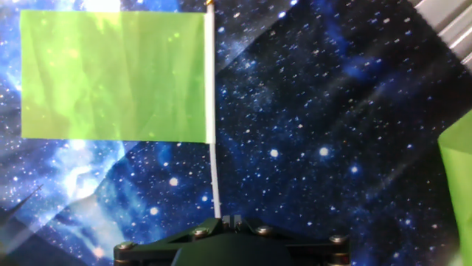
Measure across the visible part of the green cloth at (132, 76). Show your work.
Physical size ≈ 19.4 cm
Opposite edges: (22, 75), (203, 77)
Size in pixels = √((203 − 22)² + (77 − 75)²) = 181 px
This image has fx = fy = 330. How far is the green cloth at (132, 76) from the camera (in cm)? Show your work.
Depth = focal length × physical size ÷ size in pixels = 330 × 19.4 ÷ 181 = 35.4 cm
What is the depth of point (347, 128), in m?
0.360
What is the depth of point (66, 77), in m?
0.358
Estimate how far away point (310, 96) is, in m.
0.359
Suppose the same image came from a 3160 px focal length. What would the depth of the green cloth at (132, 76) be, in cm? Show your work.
Depth = focal length × physical size ÷ size in pixels = 3160 × 19.4 ÷ 181 = 338.7 cm
